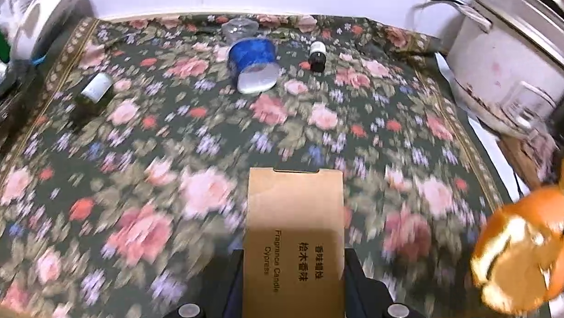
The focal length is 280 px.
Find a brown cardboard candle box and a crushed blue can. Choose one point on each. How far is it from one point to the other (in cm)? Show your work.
Brown cardboard candle box: pixel (296, 244), depth ~ 10.8 cm
Crushed blue can: pixel (251, 67), depth ~ 32.0 cm
Gap in the image plane ~ 17.5 cm
Depth gap = 32.0 - 10.8 = 21.2 cm
Distance = sqrt(gap in the image plane**2 + depth gap**2) = sqrt(17.5**2 + 21.2**2) = 27.5 cm
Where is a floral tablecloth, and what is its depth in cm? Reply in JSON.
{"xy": [165, 148], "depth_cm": 28.6}
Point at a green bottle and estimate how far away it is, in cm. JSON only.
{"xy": [93, 96], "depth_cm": 27.4}
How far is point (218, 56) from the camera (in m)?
0.408
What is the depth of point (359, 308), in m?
0.082
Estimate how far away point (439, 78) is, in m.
0.457
